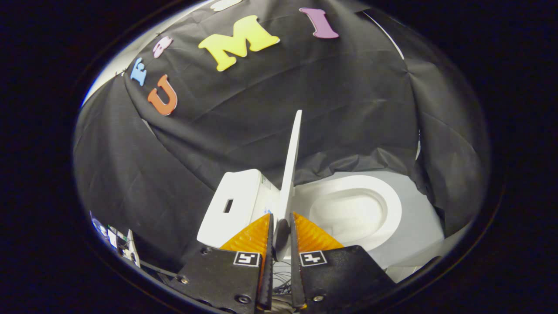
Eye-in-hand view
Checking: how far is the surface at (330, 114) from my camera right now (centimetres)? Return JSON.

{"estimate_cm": 84.1}

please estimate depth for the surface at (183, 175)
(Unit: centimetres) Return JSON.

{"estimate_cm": 109.6}

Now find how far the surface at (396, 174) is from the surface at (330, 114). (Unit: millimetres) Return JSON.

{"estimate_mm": 733}

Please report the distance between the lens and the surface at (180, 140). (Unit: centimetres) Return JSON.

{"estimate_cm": 105.0}

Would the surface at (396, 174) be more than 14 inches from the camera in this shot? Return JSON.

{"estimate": true}

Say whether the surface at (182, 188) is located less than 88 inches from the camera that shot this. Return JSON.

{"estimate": true}

